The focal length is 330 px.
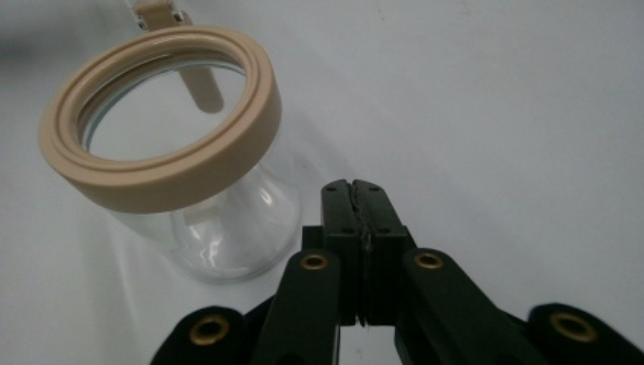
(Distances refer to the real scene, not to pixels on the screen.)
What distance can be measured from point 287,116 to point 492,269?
15.5 centimetres

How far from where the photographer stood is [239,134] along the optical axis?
0.343 feet

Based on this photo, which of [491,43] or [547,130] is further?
[491,43]

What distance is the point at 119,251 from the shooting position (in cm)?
18.2

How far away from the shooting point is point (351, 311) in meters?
0.076

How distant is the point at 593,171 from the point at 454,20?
0.164m

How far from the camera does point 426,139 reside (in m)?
0.210

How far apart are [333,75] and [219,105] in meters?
0.095

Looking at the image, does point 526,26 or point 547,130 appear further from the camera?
point 526,26

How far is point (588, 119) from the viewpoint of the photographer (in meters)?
0.209

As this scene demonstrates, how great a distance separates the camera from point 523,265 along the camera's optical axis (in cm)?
16.2

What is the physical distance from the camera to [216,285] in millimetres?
168

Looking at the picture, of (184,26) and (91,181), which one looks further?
(184,26)

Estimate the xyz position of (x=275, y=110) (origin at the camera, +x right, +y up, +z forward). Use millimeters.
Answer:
(-17, 26, 120)

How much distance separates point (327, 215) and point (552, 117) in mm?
200

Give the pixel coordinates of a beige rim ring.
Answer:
(163, 120)

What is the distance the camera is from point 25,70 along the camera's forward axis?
28.2 cm

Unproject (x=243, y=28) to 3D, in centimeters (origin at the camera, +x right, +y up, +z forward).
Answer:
(-7.0, 13.8, 29.4)
